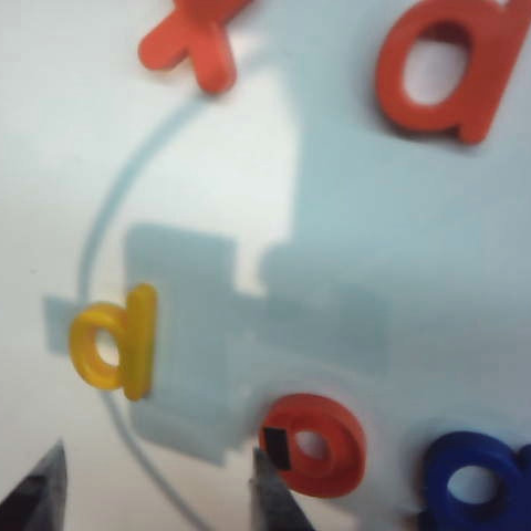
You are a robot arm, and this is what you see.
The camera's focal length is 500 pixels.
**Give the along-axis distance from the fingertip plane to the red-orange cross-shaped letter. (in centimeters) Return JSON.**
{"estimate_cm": 4.3}

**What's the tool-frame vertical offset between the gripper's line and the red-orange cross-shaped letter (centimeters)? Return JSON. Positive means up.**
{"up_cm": 6.9}

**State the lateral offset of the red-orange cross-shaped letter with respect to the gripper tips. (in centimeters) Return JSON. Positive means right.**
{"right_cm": 0.6}

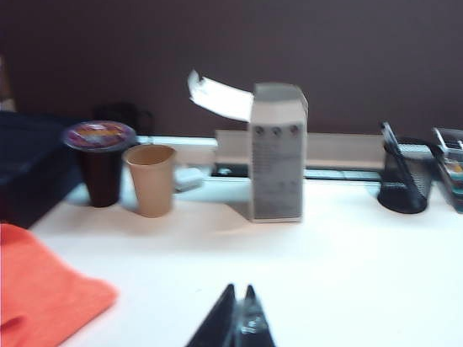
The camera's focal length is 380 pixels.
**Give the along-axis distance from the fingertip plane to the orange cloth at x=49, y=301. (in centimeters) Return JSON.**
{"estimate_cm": 21.4}

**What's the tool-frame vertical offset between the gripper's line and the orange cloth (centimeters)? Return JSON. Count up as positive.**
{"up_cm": -26.8}

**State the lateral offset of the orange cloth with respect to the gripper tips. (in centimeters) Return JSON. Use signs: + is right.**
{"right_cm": -23.9}

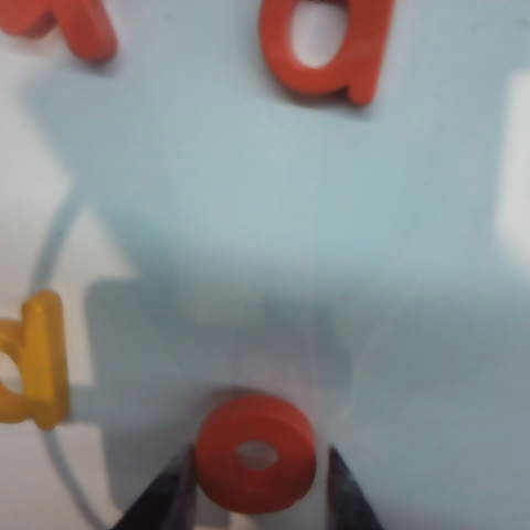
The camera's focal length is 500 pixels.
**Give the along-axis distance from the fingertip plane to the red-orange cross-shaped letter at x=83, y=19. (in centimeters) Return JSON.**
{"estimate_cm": 3.2}

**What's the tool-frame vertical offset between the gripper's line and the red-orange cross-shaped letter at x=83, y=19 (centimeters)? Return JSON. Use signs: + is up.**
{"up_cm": 7.2}

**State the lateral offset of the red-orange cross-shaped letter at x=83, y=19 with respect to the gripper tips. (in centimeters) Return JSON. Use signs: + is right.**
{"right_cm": -3.0}

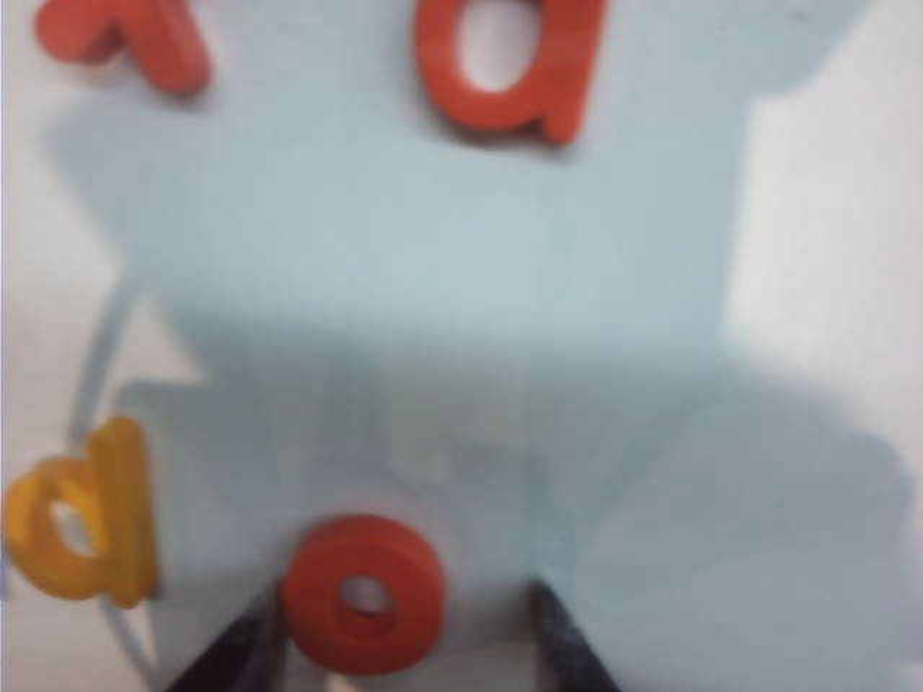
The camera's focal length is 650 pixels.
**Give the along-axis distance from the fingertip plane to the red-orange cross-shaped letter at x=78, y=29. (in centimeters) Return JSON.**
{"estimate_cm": 2.4}

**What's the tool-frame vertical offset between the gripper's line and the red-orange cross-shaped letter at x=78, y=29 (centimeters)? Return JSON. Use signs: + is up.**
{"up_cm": 7.3}

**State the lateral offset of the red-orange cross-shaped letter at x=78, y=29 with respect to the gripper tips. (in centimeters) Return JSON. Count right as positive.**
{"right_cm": -3.8}

